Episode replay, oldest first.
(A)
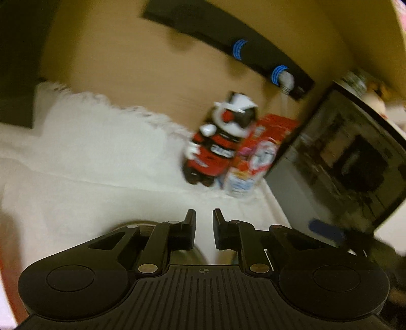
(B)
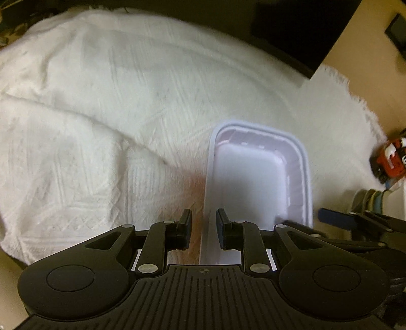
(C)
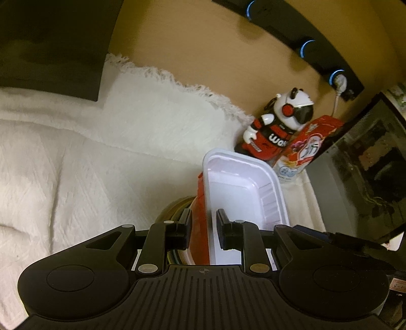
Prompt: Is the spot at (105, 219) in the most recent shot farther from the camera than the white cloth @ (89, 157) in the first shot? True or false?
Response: False.

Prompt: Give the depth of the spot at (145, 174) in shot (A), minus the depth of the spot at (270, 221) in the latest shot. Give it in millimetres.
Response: 171 millimetres.

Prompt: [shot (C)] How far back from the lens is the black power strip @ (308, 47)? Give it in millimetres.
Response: 320 millimetres.

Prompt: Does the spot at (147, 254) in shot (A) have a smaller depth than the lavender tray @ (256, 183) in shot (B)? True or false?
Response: True.

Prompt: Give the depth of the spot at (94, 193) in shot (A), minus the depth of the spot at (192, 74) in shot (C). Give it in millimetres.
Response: -88 millimetres.

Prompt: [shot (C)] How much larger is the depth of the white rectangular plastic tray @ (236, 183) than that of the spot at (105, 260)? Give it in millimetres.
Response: 192 millimetres.

